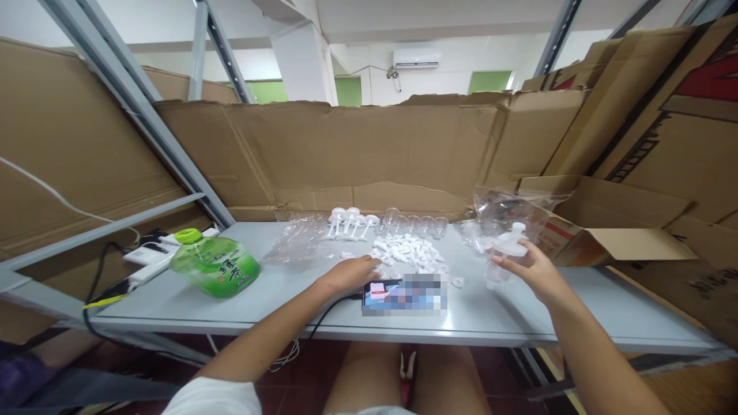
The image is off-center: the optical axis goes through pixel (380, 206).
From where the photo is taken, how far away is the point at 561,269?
0.434m

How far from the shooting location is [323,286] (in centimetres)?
30.4

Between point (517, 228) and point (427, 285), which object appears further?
point (427, 285)

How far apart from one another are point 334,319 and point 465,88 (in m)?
3.909

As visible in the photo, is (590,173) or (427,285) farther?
(590,173)

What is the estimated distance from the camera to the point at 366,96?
9.870 feet

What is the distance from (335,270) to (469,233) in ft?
1.344

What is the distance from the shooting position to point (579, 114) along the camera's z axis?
1.314ft

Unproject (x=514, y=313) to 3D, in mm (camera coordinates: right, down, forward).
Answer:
(249, 264, 338)

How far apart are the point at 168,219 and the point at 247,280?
43.0 centimetres

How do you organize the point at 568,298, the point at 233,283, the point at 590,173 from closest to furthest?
the point at 568,298
the point at 233,283
the point at 590,173

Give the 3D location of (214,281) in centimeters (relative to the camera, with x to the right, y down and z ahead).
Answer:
(-31.4, 18.8, 34.5)

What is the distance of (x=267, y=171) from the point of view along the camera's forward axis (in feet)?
1.890

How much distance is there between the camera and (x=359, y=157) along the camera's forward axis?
21.02 inches

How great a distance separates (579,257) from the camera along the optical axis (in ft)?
1.385

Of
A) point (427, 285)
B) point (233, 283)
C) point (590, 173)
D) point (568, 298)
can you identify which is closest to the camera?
point (568, 298)

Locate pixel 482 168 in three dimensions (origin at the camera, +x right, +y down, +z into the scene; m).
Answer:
(0.290, -0.140, 0.514)

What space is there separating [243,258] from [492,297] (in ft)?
1.718

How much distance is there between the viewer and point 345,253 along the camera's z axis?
0.484m

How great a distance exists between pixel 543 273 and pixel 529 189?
37.2cm

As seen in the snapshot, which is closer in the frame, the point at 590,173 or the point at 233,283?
the point at 233,283

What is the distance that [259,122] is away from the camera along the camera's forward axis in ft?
1.557

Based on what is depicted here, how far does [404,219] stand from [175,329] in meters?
0.618
